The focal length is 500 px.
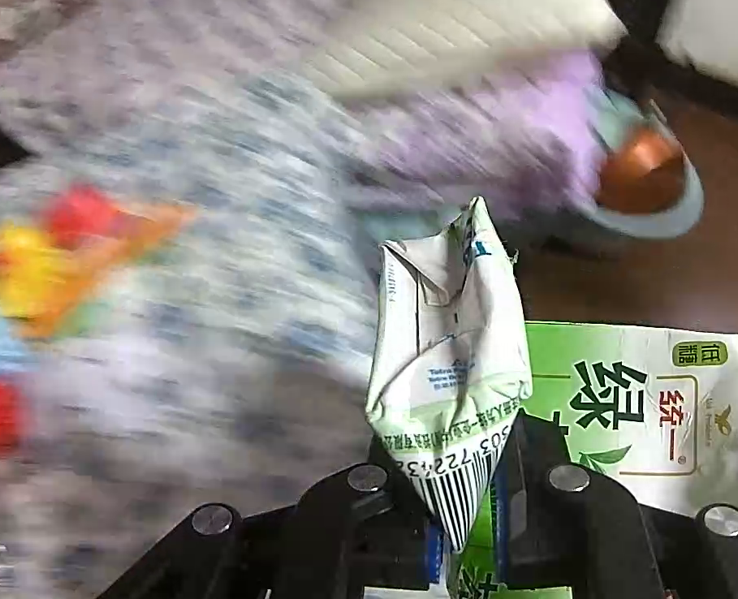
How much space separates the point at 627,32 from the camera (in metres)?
0.92

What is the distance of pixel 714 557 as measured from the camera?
5.6 centimetres

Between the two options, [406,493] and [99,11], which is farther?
[99,11]

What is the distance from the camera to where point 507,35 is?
1.375 ft

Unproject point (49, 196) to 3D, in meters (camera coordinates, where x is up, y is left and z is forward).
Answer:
(0.069, 0.247, 0.318)

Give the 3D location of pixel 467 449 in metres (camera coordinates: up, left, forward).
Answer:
(-0.026, -0.016, 0.084)

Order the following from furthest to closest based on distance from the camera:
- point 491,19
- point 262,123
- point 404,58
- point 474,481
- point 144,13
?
point 144,13, point 404,58, point 491,19, point 262,123, point 474,481

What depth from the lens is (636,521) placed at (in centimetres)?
6.5

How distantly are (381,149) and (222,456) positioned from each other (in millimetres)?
361

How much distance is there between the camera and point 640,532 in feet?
0.21

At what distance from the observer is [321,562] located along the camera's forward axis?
0.07 metres

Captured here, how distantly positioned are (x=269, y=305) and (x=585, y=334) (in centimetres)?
16.8

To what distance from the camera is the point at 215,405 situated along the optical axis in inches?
9.02

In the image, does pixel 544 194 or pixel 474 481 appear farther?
pixel 544 194

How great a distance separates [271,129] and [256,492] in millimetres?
241

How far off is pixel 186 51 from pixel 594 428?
855 millimetres

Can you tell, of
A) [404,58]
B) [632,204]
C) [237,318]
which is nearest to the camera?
[237,318]

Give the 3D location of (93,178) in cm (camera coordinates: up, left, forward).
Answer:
(8.2, 20.9, 32.4)

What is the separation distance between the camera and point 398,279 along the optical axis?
109mm

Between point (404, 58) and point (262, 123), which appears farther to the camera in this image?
point (404, 58)

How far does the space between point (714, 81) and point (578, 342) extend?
1.47 meters

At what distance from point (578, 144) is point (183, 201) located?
34.6cm

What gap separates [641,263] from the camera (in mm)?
870
